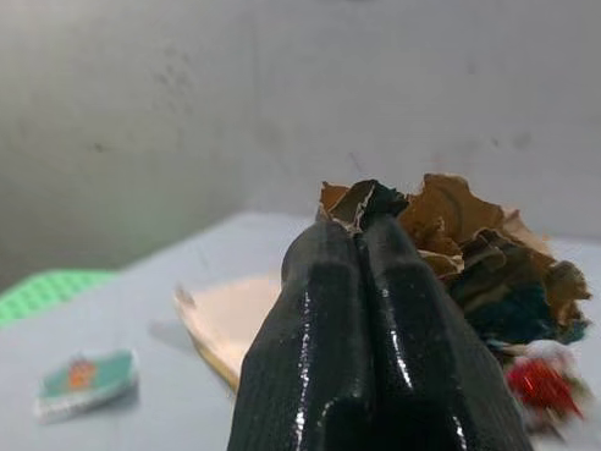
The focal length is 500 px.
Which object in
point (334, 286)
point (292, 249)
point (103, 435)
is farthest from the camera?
point (103, 435)

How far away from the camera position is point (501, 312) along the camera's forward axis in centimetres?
11.3

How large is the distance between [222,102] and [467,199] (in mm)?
866

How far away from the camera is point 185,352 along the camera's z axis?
0.444 metres

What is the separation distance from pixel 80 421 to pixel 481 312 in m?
0.333

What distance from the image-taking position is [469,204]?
0.373 ft

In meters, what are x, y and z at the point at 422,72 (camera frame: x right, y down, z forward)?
(0.205, -0.258, 0.827)

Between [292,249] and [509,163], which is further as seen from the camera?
[509,163]

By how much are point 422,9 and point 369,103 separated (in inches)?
6.88

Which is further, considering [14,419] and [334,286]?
[14,419]

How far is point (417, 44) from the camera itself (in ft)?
2.694

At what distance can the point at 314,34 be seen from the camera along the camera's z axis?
851 mm

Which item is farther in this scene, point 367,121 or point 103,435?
point 367,121

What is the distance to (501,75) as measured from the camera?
81.2cm

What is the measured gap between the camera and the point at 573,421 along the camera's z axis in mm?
356

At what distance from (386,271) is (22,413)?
381mm

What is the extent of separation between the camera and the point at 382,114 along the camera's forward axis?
0.851 meters

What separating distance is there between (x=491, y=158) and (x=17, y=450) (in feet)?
2.506

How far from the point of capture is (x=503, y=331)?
114 mm

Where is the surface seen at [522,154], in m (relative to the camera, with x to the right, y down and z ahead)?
(0.375, -0.119, 0.825)

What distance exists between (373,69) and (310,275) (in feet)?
2.704

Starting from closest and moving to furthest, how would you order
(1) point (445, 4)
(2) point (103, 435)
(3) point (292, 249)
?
(3) point (292, 249) < (2) point (103, 435) < (1) point (445, 4)

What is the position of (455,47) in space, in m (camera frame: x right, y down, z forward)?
(0.258, -0.298, 0.814)
